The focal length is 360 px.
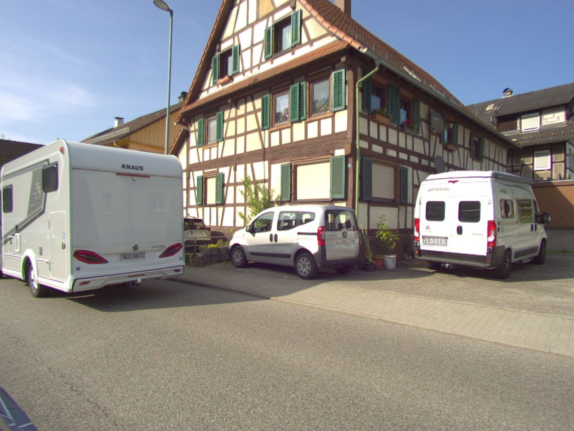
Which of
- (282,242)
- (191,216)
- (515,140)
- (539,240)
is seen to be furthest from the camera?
(515,140)

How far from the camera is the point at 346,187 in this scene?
10158 mm

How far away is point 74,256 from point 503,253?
8.64 m

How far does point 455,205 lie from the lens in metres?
9.07

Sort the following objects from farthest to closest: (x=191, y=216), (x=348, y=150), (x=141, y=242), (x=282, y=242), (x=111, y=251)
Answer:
(x=348, y=150) > (x=282, y=242) > (x=191, y=216) > (x=141, y=242) > (x=111, y=251)

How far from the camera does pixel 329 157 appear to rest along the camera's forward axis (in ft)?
34.8

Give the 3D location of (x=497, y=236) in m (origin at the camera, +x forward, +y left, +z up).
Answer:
(8.47, -4.91, -0.48)

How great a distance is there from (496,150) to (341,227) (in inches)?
597

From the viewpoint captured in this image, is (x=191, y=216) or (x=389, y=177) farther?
(x=389, y=177)

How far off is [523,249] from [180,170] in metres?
9.14

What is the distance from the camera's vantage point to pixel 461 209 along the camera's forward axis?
897 cm

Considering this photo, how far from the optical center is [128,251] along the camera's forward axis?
5.36 m

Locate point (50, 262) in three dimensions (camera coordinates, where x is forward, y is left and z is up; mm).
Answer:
(6105, 4035, -784)

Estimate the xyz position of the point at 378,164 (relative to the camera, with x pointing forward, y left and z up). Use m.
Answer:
(11.21, -2.84, 1.54)

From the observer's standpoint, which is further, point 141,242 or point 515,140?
point 515,140

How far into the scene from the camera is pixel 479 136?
18.2 meters

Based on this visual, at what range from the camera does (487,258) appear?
8448 millimetres

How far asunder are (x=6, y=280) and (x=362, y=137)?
32.3 ft

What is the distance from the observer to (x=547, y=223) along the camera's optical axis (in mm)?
11015

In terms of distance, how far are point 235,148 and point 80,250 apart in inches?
360

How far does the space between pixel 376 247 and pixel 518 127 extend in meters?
22.5

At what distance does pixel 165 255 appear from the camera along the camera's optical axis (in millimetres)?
5888

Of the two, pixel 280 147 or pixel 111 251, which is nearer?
pixel 111 251
